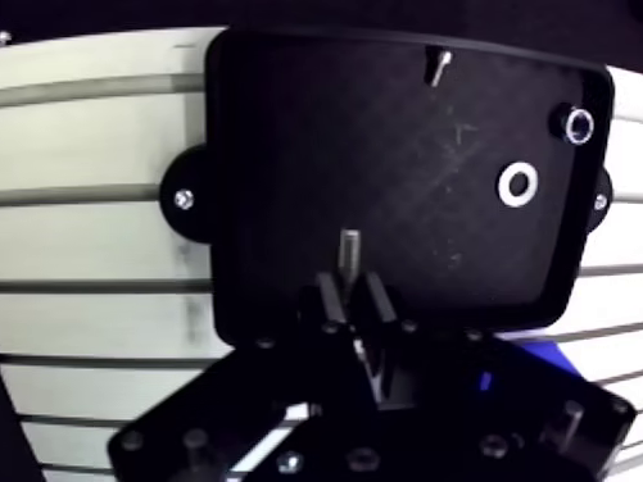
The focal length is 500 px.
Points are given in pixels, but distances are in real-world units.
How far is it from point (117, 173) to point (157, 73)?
0.049 metres

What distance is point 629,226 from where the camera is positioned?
27.0cm

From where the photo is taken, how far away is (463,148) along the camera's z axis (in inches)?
8.89

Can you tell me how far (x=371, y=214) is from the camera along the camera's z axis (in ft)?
0.763

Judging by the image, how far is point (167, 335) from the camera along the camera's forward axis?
0.814 ft

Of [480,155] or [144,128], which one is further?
[480,155]

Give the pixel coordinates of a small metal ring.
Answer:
(579, 126)

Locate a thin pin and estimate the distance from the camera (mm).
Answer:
(440, 67), 202 mm

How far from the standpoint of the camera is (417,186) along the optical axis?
0.756 feet

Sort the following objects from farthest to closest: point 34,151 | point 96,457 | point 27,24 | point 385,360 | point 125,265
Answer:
point 96,457, point 125,265, point 34,151, point 27,24, point 385,360

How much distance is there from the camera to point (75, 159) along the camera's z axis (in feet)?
0.662

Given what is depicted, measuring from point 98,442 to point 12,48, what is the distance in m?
0.241

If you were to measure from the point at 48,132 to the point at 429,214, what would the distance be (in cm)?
18.4

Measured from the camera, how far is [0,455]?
0.886ft

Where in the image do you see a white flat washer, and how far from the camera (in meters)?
(517, 183), 0.237 meters

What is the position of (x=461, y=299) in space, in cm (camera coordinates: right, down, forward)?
(7.7, 3.2, 26.3)

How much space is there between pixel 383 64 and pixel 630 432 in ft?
1.342

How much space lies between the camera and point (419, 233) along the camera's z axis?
241 mm

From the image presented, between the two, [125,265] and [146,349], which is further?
[146,349]

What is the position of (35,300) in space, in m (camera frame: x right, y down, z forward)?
(-0.150, 0.032, 0.228)
